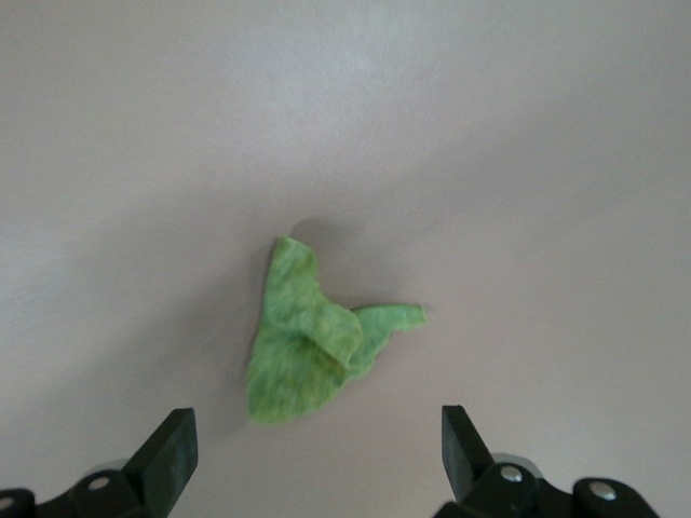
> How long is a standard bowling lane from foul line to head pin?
It is 60 feet, or about 18.3 metres, from the foul line to the head pin.
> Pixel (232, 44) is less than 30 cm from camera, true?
yes
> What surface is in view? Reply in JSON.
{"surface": "plain, smooth, light grey surface"}
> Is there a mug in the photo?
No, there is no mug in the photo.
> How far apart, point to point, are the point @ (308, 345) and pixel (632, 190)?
22.1 cm
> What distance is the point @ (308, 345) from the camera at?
24.9 cm
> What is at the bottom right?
It is a black gripper finger with round metal fasteners.
